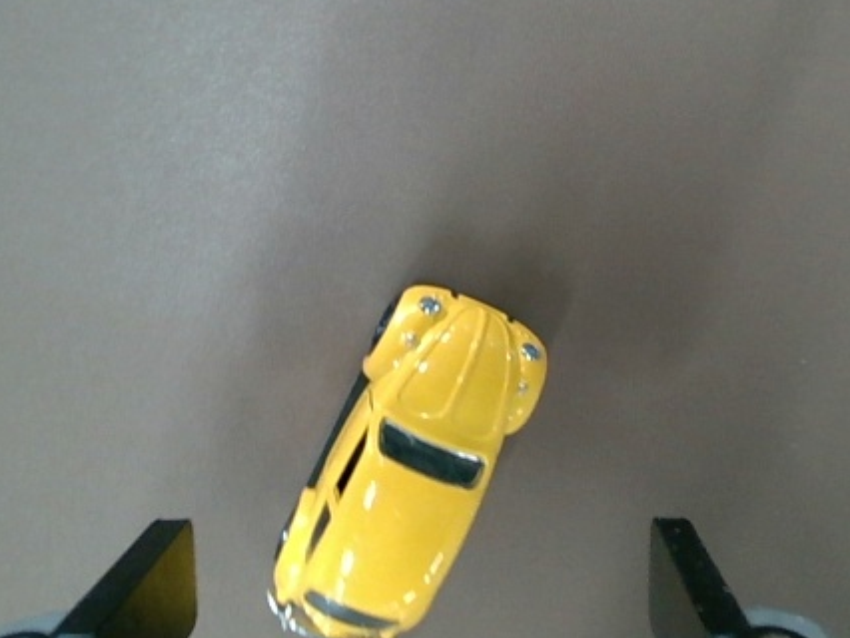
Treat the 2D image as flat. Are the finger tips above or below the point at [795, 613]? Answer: above
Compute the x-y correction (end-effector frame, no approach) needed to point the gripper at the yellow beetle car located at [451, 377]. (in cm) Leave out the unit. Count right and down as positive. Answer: 0, -2
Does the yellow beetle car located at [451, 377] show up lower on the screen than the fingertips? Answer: no
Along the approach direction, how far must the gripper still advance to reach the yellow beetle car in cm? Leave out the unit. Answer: 4
